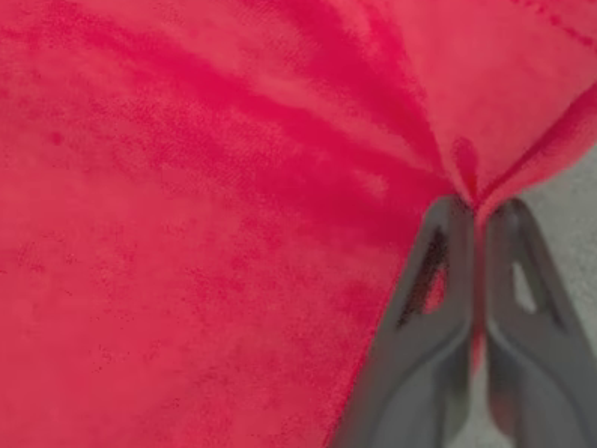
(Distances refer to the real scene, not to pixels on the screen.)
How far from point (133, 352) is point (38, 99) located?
5.4 centimetres

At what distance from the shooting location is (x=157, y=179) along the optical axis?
0.159 meters

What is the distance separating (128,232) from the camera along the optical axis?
0.158 meters

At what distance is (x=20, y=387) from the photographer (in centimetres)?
16.0

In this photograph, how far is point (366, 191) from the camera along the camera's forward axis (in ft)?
0.497

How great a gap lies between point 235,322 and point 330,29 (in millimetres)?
63

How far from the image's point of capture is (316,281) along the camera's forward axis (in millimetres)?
155

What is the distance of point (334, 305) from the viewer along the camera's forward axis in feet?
0.511

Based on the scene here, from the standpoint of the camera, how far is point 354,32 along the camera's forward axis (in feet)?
0.491

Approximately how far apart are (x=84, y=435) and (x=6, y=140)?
61mm

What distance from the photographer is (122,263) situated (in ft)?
0.519

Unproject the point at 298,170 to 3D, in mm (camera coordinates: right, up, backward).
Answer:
(0, 11, -155)

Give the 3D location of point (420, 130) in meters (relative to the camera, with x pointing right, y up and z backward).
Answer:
(0.024, 0.019, -0.144)

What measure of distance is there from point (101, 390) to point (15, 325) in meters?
0.021

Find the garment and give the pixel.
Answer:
(549, 17)
